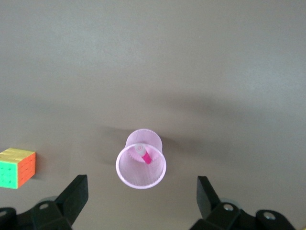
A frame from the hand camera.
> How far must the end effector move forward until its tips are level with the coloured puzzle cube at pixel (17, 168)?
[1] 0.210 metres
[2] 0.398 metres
1
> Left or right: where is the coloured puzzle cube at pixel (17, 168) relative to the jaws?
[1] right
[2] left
2
